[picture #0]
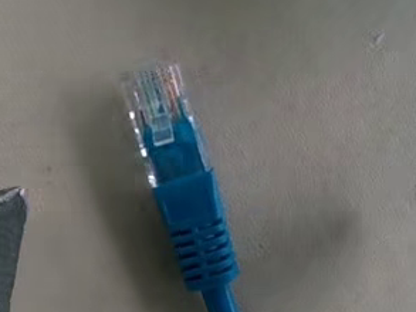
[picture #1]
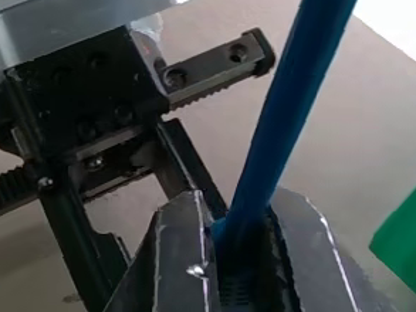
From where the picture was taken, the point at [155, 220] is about 8.1 cm away.
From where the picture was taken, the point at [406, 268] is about 17.1 cm away.
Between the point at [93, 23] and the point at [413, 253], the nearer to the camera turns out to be the point at [93, 23].
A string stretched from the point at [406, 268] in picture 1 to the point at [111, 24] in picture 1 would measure 11.2 cm.
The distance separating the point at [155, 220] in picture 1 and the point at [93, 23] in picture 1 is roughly 6.0 cm.
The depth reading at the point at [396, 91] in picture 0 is 11.9 cm.
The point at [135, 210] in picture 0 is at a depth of 10.9 cm.
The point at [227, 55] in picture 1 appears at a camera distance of 16.6 cm.
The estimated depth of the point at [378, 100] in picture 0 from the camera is 11.8 cm.
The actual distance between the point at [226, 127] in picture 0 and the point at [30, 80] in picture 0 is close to 4.0 cm.
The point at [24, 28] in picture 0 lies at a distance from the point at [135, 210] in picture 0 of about 4.2 cm.
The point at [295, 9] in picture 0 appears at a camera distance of 11.6 cm.
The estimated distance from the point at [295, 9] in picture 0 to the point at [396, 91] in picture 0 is 2.7 cm.
